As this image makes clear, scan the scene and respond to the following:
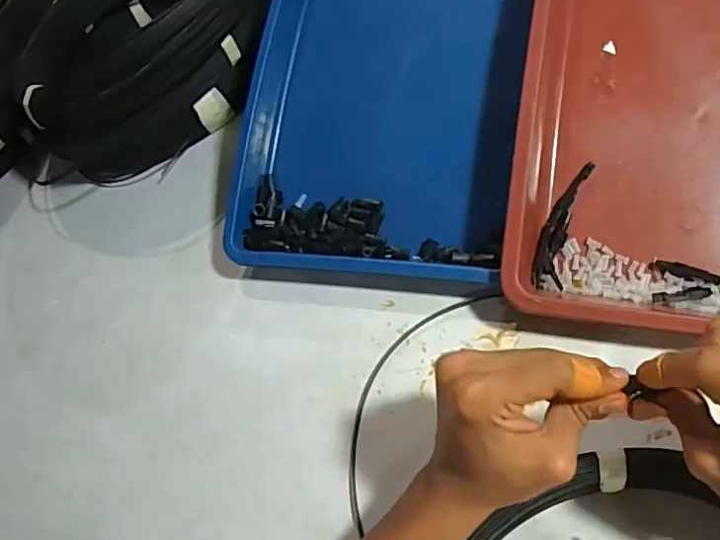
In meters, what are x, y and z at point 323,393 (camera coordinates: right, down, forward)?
(-0.027, 0.087, 0.433)

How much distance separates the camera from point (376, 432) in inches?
16.10

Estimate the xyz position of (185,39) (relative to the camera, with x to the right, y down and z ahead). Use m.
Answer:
(-0.157, -0.194, 0.478)

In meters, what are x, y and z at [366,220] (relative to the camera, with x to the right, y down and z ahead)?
(0.005, -0.038, 0.478)

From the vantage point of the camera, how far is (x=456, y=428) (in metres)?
0.289

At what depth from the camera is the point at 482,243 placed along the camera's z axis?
0.457 m

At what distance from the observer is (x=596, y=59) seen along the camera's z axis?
0.436 m

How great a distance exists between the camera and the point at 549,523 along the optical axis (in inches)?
13.70

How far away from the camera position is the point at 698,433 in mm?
257

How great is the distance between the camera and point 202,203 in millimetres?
560

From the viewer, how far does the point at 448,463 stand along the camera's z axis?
0.981 ft

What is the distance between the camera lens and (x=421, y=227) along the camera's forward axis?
465 mm
